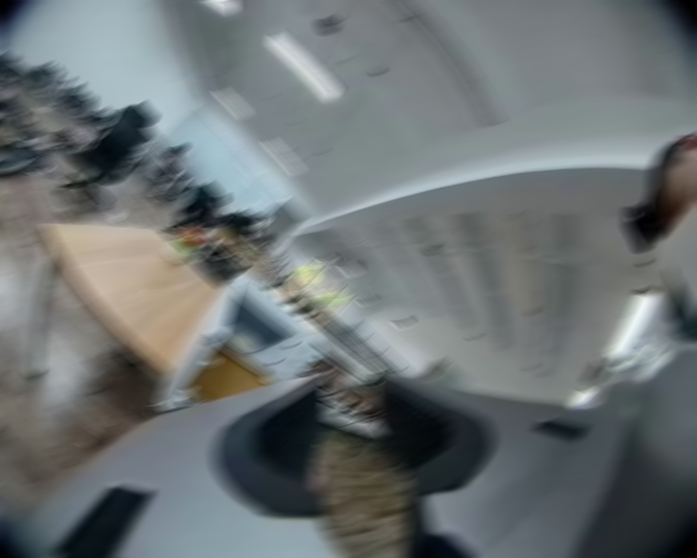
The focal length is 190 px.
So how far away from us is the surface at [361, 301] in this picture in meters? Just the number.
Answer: 7.62
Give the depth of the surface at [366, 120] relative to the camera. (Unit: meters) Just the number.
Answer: 2.82
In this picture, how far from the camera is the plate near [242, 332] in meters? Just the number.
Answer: 0.78
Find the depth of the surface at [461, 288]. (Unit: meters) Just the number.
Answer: 4.59
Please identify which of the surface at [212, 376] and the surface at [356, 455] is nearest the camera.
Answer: surface at [212, 376]
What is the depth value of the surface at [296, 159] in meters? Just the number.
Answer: 5.44
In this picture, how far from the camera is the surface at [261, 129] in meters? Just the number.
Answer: 4.86
